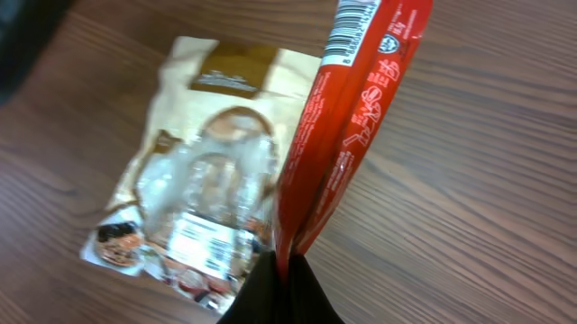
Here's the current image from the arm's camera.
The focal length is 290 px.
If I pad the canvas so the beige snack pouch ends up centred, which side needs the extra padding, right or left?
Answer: left
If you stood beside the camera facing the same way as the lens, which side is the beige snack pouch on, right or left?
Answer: left
